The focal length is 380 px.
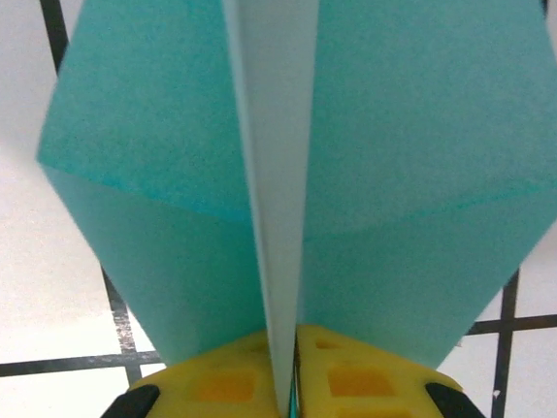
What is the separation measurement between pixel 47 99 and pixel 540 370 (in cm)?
14.2

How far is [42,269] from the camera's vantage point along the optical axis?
0.302 ft

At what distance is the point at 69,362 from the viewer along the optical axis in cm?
10.0

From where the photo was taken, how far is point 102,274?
9.3 centimetres

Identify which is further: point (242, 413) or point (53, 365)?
point (53, 365)

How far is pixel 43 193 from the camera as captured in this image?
87 mm

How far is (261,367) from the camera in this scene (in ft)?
0.231

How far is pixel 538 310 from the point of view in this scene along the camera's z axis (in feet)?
0.327

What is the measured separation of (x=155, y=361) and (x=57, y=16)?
3.28 inches

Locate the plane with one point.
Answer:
(418, 162)

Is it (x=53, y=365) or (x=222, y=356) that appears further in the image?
(x=53, y=365)

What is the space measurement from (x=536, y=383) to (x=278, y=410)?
87 mm

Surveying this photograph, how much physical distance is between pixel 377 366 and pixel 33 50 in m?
0.092

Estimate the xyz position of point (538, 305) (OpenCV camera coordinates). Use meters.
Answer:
(0.068, 0.025, 0.099)

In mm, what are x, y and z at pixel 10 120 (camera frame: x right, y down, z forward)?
(-58, -19, 82)

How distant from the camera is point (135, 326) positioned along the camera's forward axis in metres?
0.098

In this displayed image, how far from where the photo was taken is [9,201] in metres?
0.087
